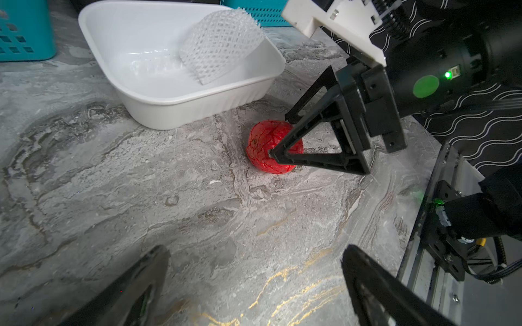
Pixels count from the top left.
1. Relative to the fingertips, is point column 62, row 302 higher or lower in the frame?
lower
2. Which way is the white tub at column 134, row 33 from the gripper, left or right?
left
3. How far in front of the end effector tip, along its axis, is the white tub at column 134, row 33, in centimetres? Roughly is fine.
roughly 23 centimetres
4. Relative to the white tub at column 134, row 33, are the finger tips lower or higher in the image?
lower
